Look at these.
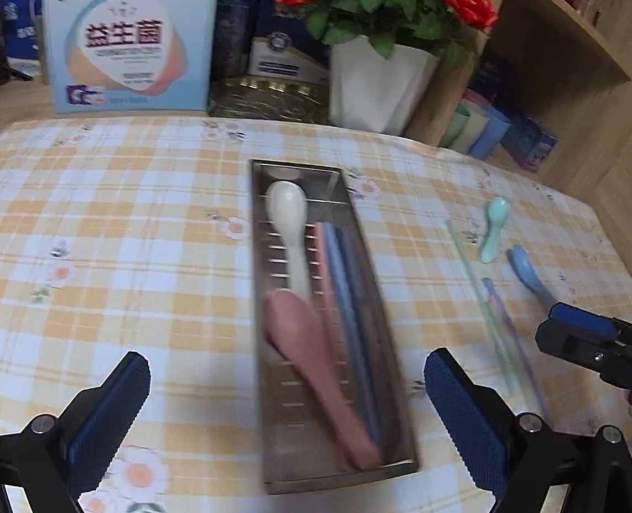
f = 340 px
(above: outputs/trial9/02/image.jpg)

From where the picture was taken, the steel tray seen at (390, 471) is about 16.9 cm away.
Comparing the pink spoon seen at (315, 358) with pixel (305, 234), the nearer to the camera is the pink spoon seen at (315, 358).
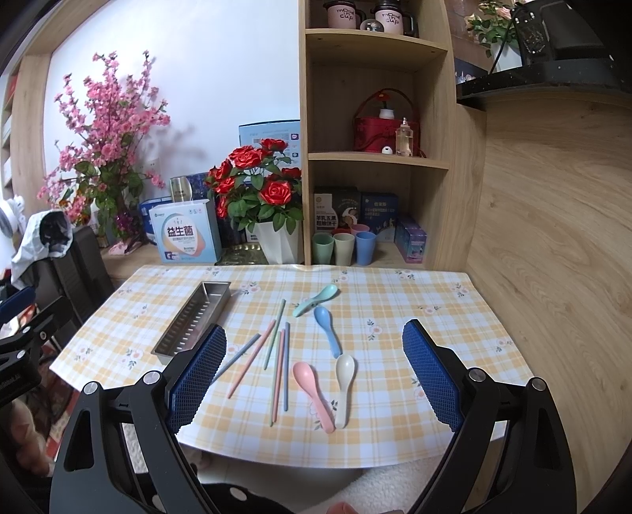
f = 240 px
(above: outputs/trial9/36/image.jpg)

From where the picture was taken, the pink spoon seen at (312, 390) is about 38.2 cm away.
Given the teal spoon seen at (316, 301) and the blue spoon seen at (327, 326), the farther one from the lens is the teal spoon.
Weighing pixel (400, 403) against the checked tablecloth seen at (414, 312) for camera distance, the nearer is pixel (400, 403).
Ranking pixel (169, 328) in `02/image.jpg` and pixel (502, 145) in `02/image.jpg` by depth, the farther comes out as pixel (502, 145) in `02/image.jpg`.
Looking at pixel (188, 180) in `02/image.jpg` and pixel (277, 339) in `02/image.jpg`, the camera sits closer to pixel (277, 339) in `02/image.jpg`.
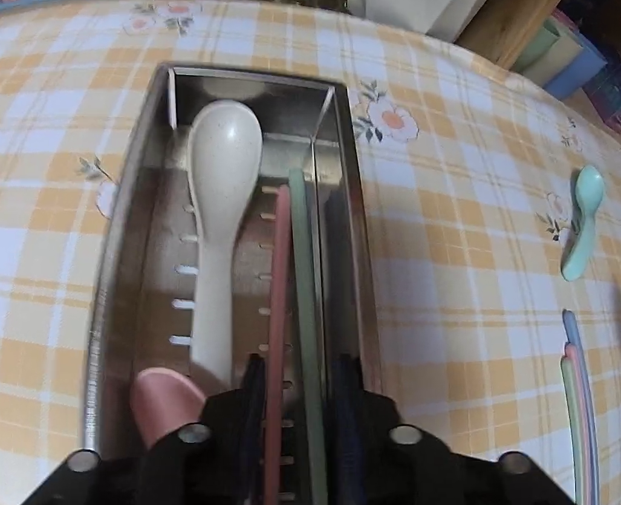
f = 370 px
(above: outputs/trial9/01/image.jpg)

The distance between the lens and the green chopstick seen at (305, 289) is 16.5 cm.
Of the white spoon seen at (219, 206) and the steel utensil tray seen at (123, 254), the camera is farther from the white spoon.
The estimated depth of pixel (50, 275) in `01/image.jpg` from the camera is 13.9 cm.
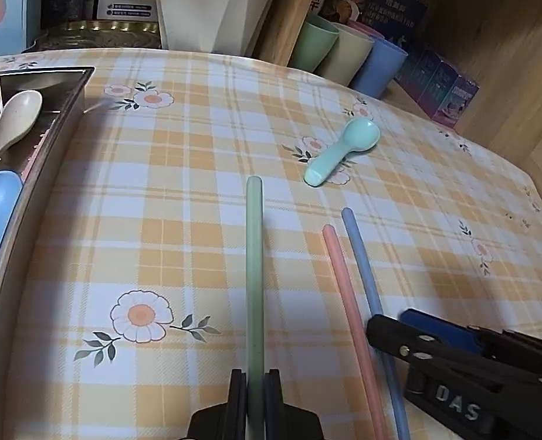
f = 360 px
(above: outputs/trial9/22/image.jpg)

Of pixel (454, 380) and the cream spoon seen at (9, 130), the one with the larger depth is the cream spoon seen at (9, 130).
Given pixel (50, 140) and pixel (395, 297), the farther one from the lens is pixel (395, 297).
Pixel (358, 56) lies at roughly 49.8 cm from the camera.
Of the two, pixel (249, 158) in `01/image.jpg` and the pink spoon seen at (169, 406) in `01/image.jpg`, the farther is pixel (249, 158) in `01/image.jpg`.
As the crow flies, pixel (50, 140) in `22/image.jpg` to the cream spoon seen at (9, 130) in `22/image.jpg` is 8.1 cm.
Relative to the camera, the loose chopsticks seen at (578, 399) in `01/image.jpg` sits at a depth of 18.3 cm.
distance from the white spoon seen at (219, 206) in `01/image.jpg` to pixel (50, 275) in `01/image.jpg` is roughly 8.6 cm
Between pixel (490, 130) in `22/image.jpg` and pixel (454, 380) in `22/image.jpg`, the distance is 62.9 cm.
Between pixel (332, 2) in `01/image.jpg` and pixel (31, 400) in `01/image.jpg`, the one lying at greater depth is pixel (332, 2) in `01/image.jpg`.
